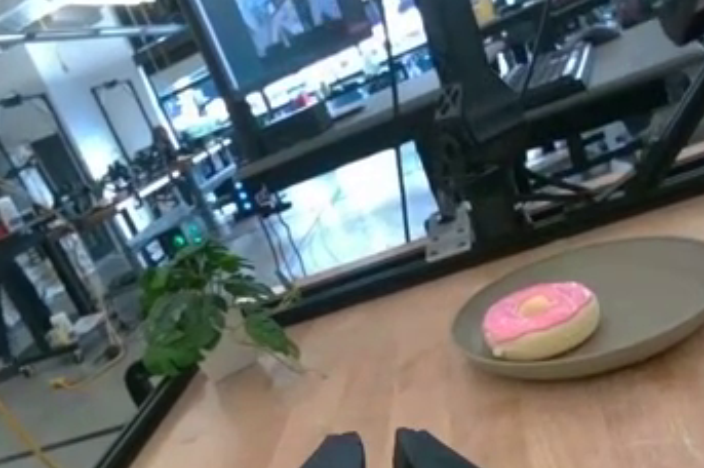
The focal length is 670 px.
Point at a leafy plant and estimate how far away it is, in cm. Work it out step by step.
Pixel: (206, 284)
Edges: (145, 310), (290, 301)
Size in pixels = sqrt((290 - 145)^2 + (310 - 301)^2) = 145 px
Actual size: about 15.8 cm
Distance from the camera = focal length * actual size / size in pixels = 670 * 15.8 / 145 = 73.0 cm
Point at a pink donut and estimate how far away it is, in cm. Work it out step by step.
Pixel: (546, 306)
Edges: (485, 340), (596, 303)
Size in pixels = sqrt((596 - 485)^2 + (340 - 303)^2) = 117 px
Actual size: about 7.9 cm
Distance from the camera = focal length * actual size / size in pixels = 670 * 7.9 / 117 = 45.2 cm
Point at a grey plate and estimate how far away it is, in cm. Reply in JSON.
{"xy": [657, 280], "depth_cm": 49.5}
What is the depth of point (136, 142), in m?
4.60
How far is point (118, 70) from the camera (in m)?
4.58
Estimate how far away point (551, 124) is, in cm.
92.0
